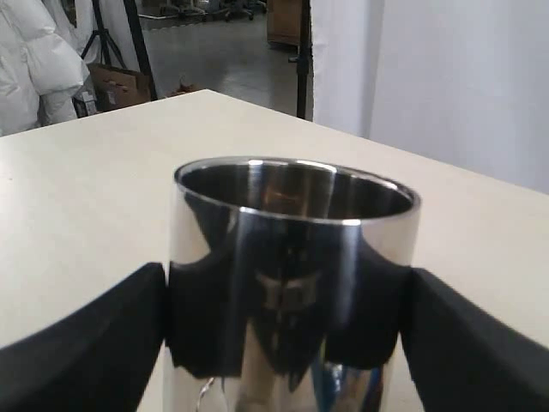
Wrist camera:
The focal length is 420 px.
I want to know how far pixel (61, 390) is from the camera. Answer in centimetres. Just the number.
6.4

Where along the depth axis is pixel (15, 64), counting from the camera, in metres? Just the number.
1.443

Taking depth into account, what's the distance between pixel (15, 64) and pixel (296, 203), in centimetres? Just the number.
162.7

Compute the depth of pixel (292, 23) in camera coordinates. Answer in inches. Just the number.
160.1

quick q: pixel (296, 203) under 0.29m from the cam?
yes

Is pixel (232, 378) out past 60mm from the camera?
yes

